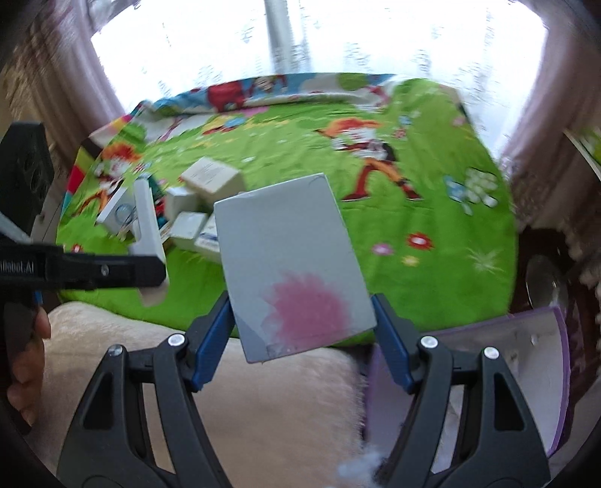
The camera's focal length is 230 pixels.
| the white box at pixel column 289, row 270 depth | 11 centimeters. |
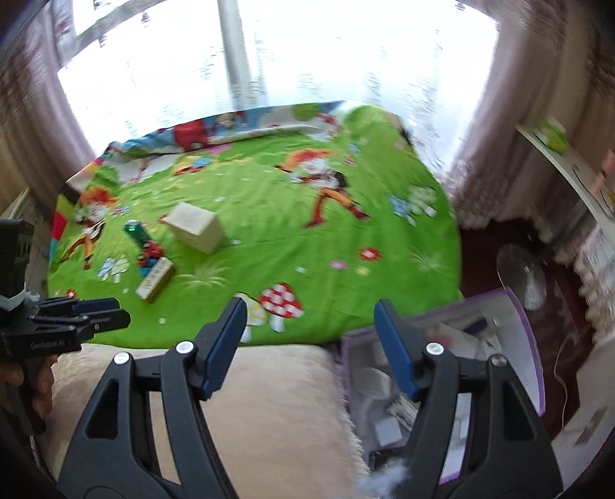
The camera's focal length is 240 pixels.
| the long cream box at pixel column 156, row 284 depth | 31 centimeters. |
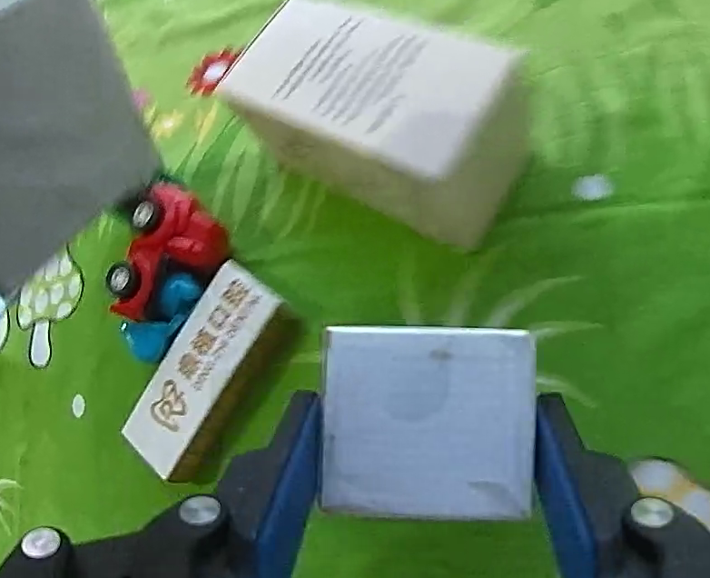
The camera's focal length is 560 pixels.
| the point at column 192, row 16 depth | 29 centimeters. |
